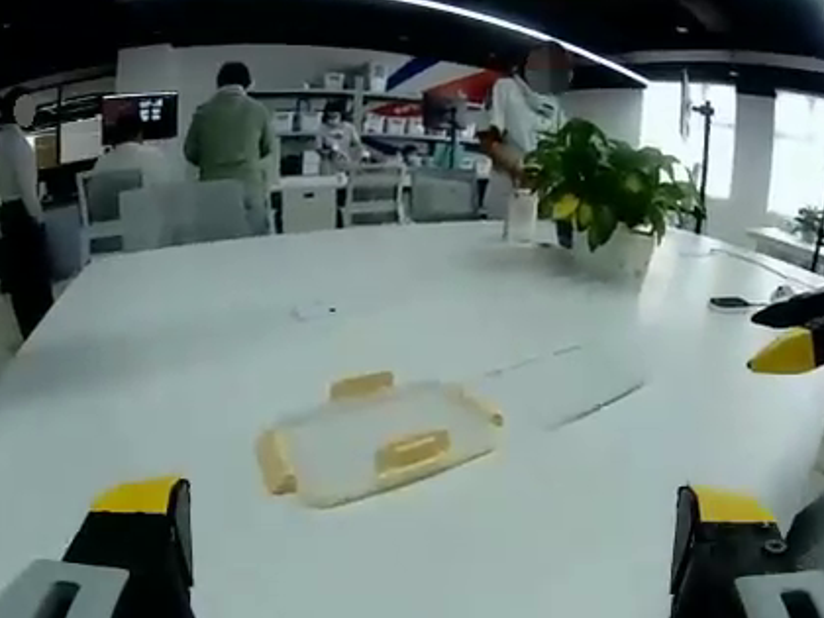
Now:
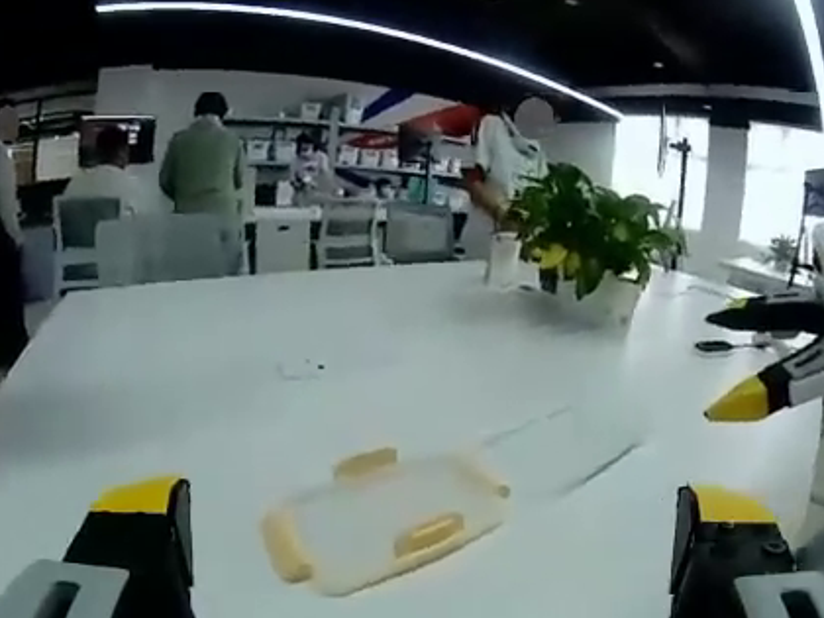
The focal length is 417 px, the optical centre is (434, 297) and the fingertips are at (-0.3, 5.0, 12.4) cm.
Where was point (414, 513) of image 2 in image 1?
[406, 433]
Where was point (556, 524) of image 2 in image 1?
[549, 453]
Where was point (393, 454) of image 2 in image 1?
[389, 378]
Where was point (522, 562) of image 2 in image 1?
[510, 485]
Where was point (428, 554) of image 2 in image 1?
[415, 471]
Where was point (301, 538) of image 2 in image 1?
[290, 454]
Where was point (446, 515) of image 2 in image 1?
[433, 431]
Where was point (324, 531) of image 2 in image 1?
[315, 448]
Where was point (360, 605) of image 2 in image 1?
[344, 519]
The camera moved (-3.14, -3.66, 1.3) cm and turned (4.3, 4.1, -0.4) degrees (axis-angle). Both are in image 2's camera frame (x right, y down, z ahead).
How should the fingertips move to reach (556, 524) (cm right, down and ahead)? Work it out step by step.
Match in image 1: (549, 453)
Lens distortion: too large to triangulate
Estimated depth ≈ 30.3 cm
Right of the camera ≈ 10.3 cm
Down from the camera ≈ 19.2 cm
Offset = (right, down, depth) − fingertips = (10.3, 19.2, 30.3) − (-0.3, 5.0, 12.4) = (10.6, 14.2, 17.9) cm
Between the fingers? no
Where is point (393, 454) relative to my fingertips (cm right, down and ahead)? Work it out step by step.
Match in image 1: (389, 378)
Lens distortion: too large to triangulate
Estimated depth ≈ 35.1 cm
Right of the camera ≈ -3.7 cm
Down from the camera ≈ 14.0 cm
Offset = (right, down, depth) − fingertips = (-3.7, 14.0, 35.1) − (-0.3, 5.0, 12.4) = (-3.4, 9.0, 22.7) cm
Between the fingers? no
